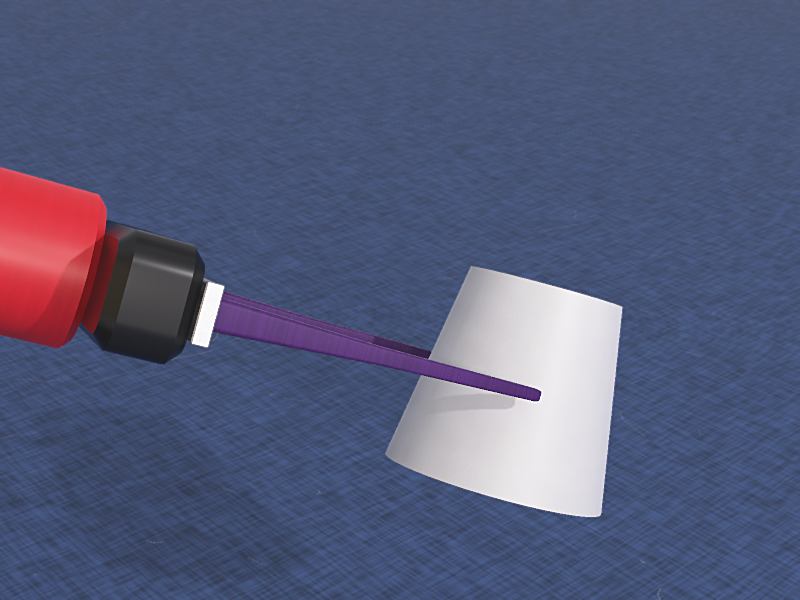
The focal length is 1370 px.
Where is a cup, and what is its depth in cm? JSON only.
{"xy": [512, 430], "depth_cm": 49.6}
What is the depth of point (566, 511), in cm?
50.0
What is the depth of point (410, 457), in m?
0.51
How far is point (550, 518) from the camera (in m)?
0.74
